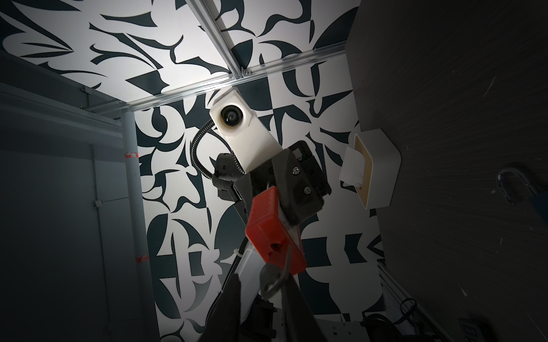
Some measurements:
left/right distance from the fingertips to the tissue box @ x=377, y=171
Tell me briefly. Maybe 273 millimeters right.
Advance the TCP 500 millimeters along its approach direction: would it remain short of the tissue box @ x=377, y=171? no
